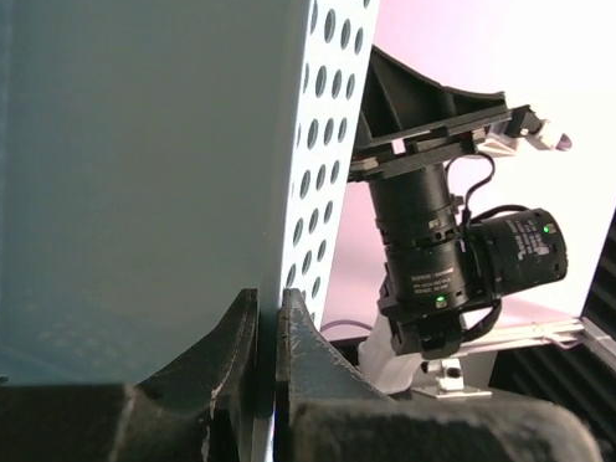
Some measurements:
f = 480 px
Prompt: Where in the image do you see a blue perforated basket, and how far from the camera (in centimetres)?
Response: [116, 137], 21.4 cm

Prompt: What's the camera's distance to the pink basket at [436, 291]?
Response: The camera can't see the pink basket from here.

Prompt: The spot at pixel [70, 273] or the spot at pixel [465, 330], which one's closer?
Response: The spot at pixel [70, 273]

